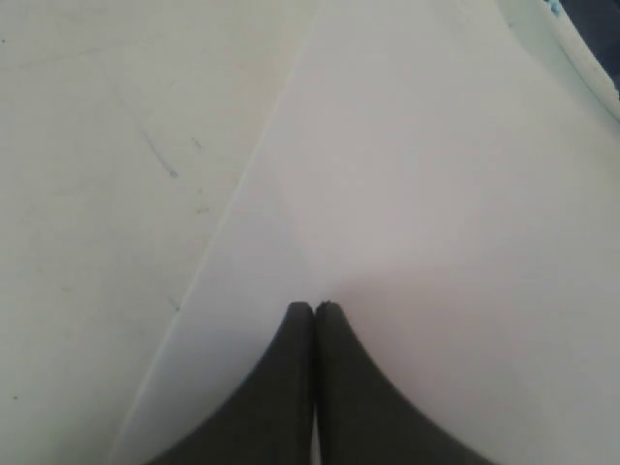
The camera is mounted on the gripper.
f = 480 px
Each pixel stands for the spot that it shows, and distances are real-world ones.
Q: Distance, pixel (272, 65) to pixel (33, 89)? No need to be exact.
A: 0.07 meters
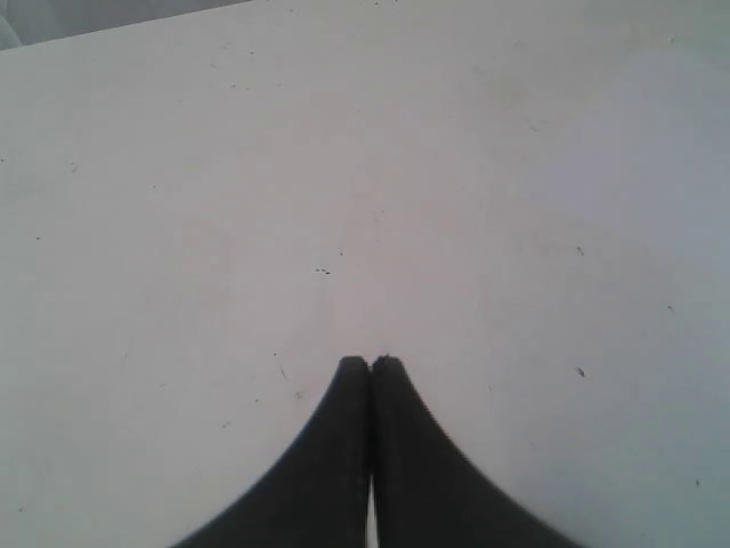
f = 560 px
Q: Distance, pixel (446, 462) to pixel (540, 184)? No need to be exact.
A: 0.31 meters
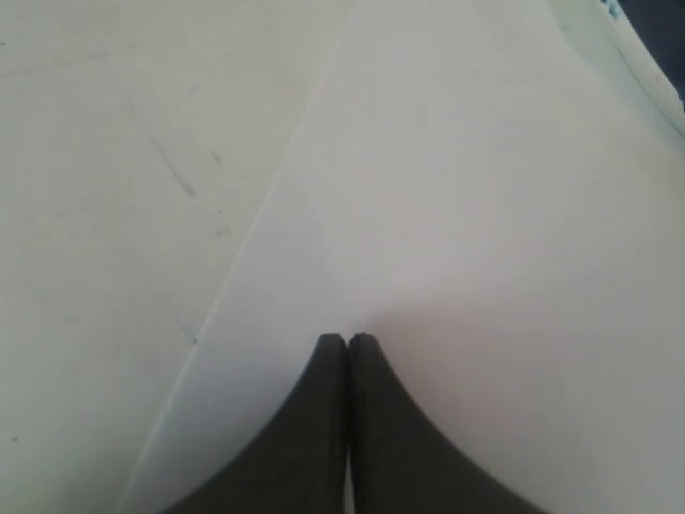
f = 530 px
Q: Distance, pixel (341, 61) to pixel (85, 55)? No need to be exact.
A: 0.07 meters
